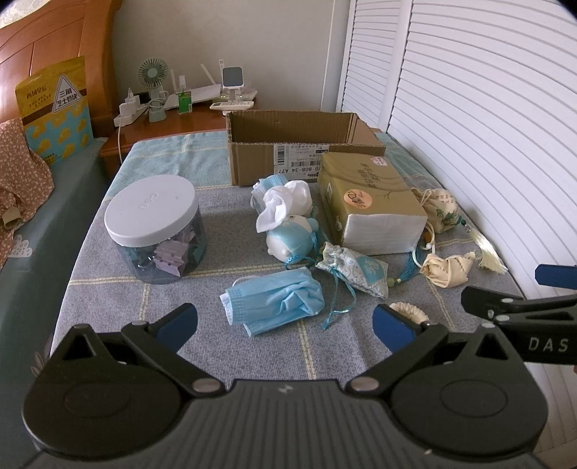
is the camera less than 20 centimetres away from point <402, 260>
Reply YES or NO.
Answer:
NO
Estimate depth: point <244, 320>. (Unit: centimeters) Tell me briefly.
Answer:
Somewhere near 20.7 centimetres.
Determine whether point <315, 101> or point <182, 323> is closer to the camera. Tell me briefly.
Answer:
Point <182, 323> is the nearer one.
